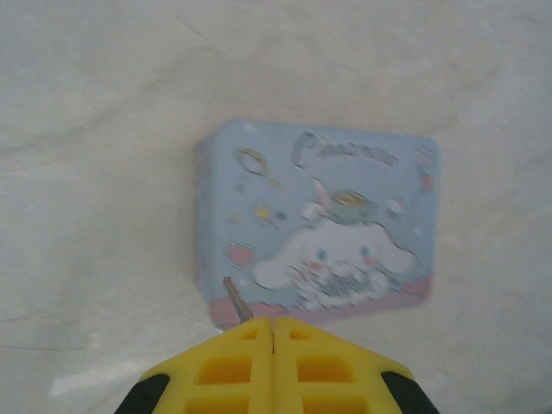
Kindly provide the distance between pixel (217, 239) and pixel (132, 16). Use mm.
~172mm
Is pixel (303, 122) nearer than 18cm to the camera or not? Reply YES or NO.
NO.
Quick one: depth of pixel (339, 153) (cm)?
Maybe 22.1cm.
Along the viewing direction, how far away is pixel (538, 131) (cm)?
Roughly 42.1cm.
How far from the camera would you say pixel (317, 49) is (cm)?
Its depth is about 29.4cm.
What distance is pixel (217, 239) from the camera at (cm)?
19.4cm from the camera.
